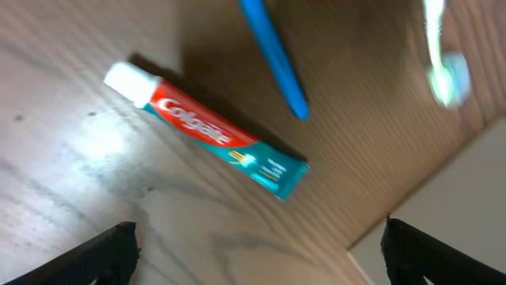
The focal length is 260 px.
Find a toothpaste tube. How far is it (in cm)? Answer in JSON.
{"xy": [277, 170], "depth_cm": 19.1}
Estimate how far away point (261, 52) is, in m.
0.170
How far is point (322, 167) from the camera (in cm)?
21.0
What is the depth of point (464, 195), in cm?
21.0
